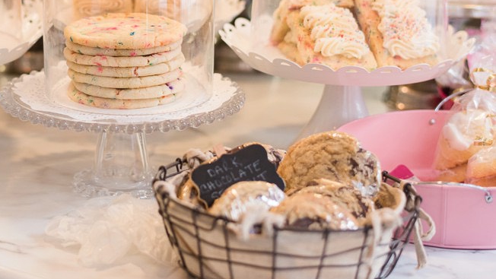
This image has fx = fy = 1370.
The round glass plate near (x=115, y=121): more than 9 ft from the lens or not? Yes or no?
No

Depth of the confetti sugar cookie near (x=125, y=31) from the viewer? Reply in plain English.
Relative to the camera, the confetti sugar cookie near (x=125, y=31) sits at a depth of 4.2 ft.

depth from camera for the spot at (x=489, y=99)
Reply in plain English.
The distance between the camera and the spot at (x=489, y=99) comes out to 4.2 ft.

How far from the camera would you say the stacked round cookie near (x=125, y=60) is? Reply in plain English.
From where the picture was taken, the stacked round cookie near (x=125, y=60) is about 4.1 ft away.

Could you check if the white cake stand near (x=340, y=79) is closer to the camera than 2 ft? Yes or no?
No

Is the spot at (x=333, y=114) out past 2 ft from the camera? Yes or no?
Yes

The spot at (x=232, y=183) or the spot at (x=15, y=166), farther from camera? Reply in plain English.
Of the spot at (x=232, y=183) and the spot at (x=15, y=166), the more distant from the viewpoint is the spot at (x=15, y=166).

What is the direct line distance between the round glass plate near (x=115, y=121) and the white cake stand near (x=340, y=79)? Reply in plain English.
Measured point to point, the round glass plate near (x=115, y=121) and the white cake stand near (x=340, y=79) are 0.8 ft apart.

